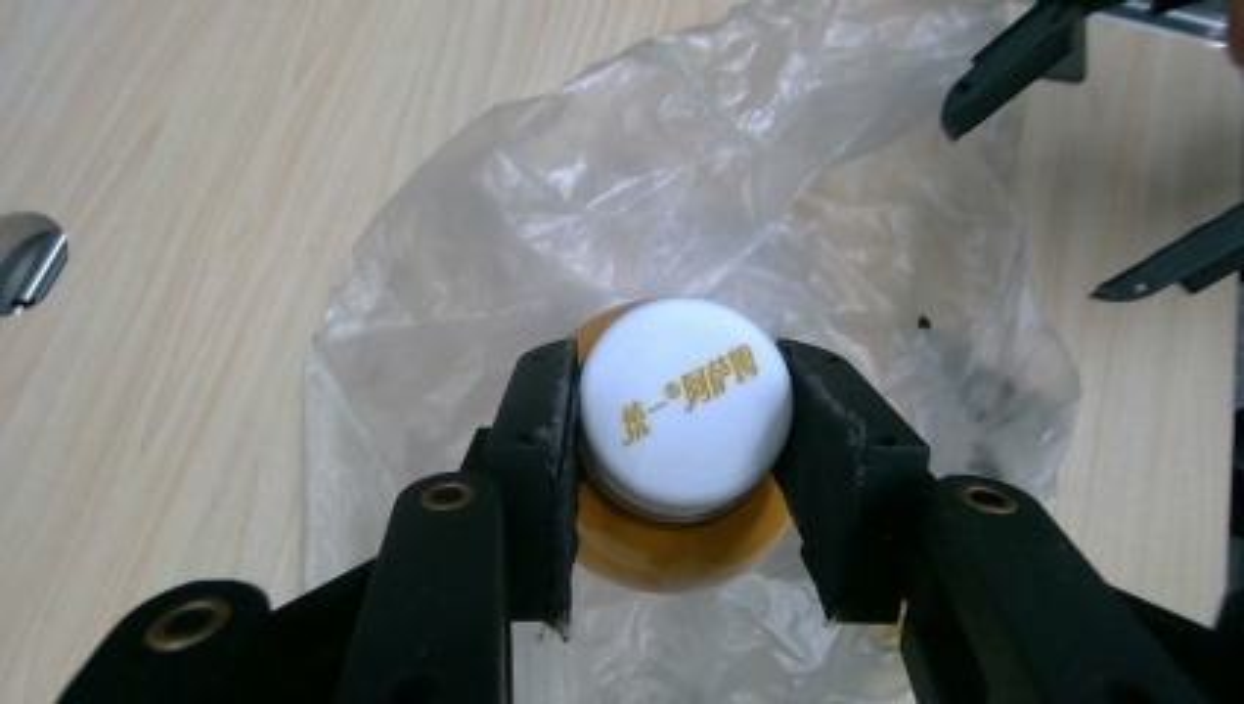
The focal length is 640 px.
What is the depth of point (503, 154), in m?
0.23
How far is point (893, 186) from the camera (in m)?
0.28
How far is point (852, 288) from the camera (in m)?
0.26
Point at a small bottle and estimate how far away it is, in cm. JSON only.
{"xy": [685, 379], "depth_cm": 8.9}
